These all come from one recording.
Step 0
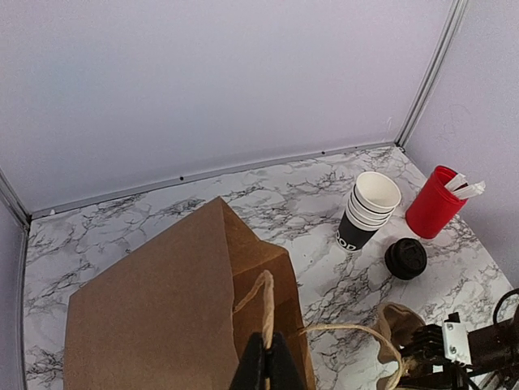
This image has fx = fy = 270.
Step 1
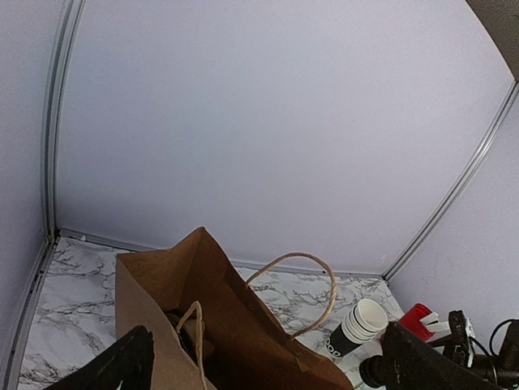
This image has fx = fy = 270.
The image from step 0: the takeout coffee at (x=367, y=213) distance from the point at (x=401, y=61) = 51 centimeters
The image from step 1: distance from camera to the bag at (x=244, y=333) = 31 centimeters
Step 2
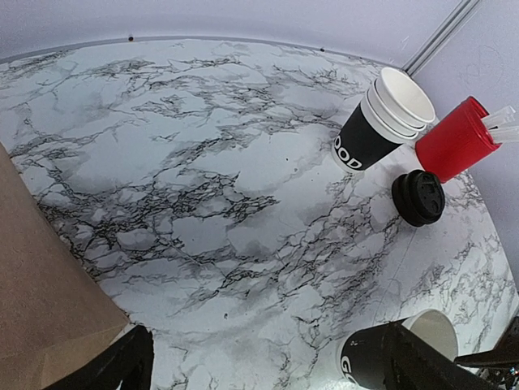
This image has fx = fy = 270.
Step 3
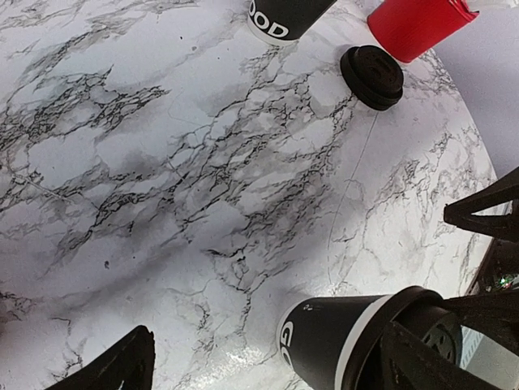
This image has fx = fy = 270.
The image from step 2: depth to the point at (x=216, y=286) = 26 centimeters
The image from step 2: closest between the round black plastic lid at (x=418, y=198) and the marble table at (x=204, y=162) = The marble table
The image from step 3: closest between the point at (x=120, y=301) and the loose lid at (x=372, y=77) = The point at (x=120, y=301)
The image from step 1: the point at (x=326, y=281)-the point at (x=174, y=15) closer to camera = The point at (x=174, y=15)
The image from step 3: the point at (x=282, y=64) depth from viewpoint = 26 centimeters
